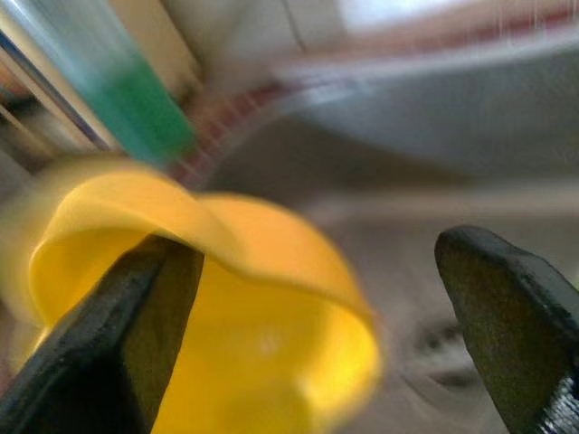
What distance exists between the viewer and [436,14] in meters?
0.309

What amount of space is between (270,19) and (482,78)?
22.3 centimetres

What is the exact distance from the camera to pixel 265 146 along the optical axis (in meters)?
0.351

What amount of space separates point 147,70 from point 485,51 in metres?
0.249

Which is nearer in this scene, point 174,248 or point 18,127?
point 174,248

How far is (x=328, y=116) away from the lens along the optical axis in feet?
1.077

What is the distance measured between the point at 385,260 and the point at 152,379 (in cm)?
30.2

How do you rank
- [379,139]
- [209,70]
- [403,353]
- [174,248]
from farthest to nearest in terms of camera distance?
[209,70]
[379,139]
[403,353]
[174,248]

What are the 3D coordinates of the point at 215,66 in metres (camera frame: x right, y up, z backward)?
(-0.089, 0.177, -0.436)

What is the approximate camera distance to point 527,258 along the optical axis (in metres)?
0.072

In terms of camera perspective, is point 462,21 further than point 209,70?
No

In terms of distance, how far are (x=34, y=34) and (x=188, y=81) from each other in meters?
0.195

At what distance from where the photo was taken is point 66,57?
0.829 ft

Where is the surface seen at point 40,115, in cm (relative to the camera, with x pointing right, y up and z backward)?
(-22.7, 8.9, -33.0)

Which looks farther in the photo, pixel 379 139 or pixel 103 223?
pixel 379 139

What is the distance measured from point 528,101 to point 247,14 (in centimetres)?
27.9

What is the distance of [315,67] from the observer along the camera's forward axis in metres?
0.320

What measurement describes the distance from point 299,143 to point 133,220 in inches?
11.34

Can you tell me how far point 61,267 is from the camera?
0.269 feet

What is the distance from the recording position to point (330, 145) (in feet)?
1.141

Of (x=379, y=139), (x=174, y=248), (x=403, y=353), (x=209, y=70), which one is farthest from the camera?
(x=209, y=70)

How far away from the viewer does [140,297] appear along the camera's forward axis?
6.3 cm

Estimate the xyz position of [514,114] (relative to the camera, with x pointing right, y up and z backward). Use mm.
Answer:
(168, 74, -269)
